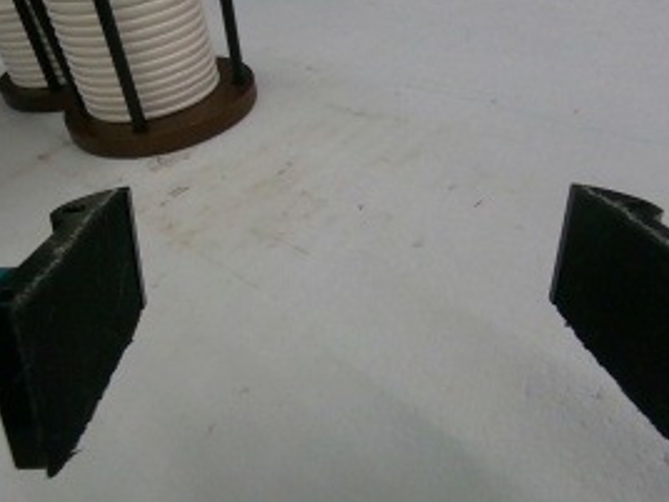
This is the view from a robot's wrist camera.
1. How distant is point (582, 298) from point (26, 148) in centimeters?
29.2 cm
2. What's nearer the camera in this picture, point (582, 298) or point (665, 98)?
point (582, 298)
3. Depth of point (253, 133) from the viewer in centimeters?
27.3 cm
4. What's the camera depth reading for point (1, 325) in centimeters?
6.4 cm
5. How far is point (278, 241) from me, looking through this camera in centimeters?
20.2 cm
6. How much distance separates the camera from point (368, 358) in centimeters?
15.7 cm
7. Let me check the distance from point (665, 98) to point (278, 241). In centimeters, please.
19.2 cm
